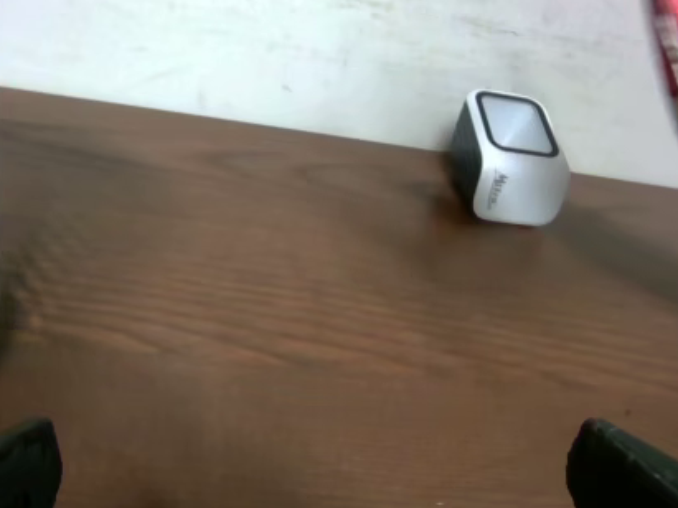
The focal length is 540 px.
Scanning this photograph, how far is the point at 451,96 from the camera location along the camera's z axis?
59.6cm

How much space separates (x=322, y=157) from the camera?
0.55 meters

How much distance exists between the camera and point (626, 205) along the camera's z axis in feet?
2.02

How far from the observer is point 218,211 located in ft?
1.42

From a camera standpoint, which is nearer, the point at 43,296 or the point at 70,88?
the point at 43,296

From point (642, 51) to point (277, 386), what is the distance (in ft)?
1.78

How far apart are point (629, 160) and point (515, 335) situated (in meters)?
0.40

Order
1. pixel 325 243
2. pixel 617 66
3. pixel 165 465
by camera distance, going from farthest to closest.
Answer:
pixel 617 66 → pixel 325 243 → pixel 165 465

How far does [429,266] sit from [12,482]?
1.223 ft

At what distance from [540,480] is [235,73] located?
467 mm

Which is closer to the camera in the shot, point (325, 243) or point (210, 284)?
point (210, 284)

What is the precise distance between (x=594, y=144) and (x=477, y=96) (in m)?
0.20

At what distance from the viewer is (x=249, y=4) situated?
1.725 feet

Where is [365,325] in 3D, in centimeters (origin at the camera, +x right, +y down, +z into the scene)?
(1.7, 4.8, 35.9)

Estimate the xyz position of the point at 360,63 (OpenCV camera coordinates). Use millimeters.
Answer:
(22, -201, 567)

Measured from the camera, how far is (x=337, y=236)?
43.9cm

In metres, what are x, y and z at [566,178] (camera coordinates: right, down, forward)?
(0.206, -0.068, 0.497)

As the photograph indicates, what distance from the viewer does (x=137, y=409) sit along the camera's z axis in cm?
26.8

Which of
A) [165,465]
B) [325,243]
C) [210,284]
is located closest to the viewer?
[165,465]

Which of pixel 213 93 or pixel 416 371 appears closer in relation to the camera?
pixel 416 371

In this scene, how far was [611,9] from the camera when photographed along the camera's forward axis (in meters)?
0.56

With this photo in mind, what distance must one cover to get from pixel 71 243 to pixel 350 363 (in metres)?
0.21

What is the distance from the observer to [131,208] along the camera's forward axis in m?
0.41
